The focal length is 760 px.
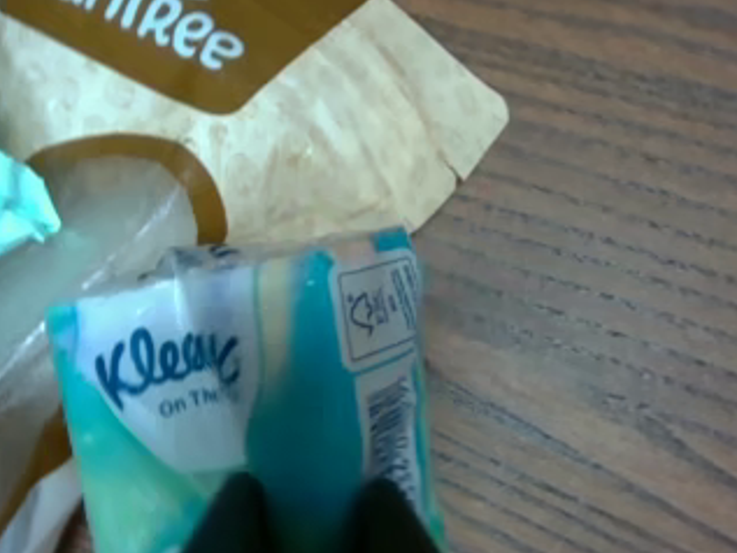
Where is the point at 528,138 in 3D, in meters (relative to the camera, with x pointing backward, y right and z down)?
(-0.183, 0.039, -0.034)

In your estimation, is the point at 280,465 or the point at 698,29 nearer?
the point at 280,465

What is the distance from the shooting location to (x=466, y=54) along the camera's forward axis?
187 millimetres

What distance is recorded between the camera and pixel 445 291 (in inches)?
6.94

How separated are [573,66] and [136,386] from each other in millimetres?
138

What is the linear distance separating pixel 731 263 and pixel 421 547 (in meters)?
0.13

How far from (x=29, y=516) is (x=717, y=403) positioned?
0.15m

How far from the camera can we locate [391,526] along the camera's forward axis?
0.08 m

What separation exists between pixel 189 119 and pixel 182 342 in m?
0.06

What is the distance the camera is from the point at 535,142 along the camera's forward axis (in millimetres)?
183

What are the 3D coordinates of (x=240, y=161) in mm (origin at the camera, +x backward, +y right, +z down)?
(-139, -24, -22)

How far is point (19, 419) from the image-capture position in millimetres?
137

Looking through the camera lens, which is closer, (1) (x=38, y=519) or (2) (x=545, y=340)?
(1) (x=38, y=519)

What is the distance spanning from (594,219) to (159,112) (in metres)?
0.10

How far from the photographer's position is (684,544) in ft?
0.55

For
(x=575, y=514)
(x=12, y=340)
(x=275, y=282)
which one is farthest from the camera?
(x=575, y=514)

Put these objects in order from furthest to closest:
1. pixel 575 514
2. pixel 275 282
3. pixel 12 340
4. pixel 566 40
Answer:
pixel 566 40 > pixel 575 514 > pixel 12 340 > pixel 275 282

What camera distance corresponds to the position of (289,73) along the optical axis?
0.487ft

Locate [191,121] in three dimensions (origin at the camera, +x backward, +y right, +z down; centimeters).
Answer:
(-13.8, -3.3, -2.9)

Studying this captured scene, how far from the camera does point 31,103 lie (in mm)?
150

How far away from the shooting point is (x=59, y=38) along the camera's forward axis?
0.493 ft

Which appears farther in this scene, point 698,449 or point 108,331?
point 698,449

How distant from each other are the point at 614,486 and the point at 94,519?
0.371 feet
